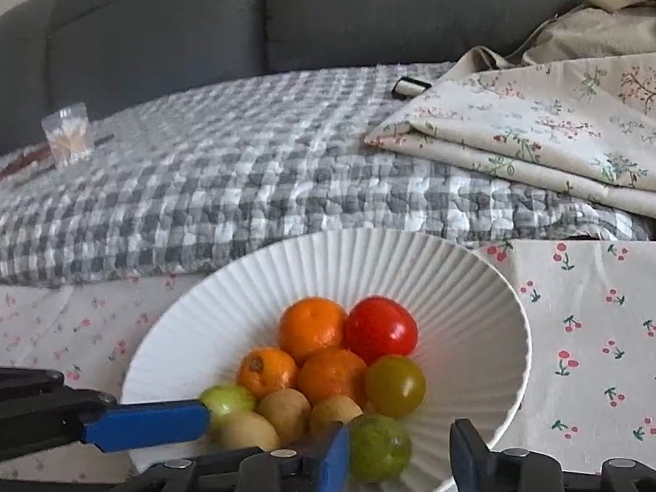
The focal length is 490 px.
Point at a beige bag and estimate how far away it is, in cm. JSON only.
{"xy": [613, 28], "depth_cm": 47.1}
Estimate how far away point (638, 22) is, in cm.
46.4
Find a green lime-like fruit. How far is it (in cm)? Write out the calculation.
Location: (379, 448)
Endpoints: (379, 414), (381, 482)
Size in pixels = √((381 − 379)² + (482 − 414)²) = 68 px
Physical size ≈ 2.8 cm
Depth = focal length × physical size ÷ size in pixels = 490 × 2.8 ÷ 68 = 20.2 cm
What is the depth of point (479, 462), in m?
0.101
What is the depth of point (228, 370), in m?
0.271
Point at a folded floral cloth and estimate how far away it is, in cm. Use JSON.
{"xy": [580, 126], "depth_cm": 39.7}
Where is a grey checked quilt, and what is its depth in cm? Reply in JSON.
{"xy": [243, 197], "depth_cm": 38.2}
